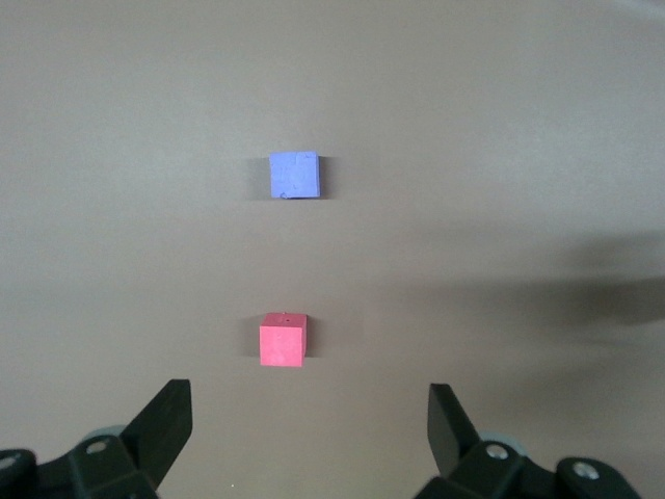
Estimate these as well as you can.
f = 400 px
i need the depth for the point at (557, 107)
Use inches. 22.2
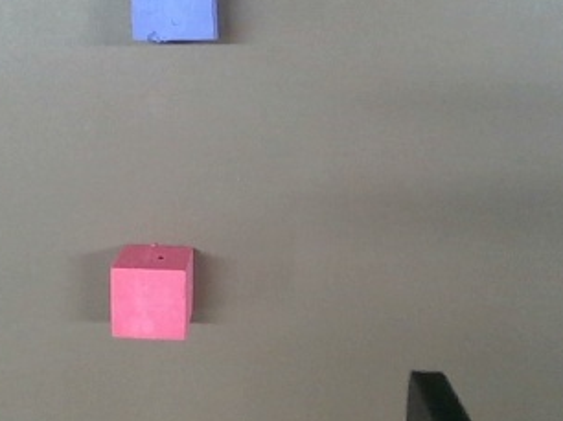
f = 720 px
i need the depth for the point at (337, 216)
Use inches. 24.4
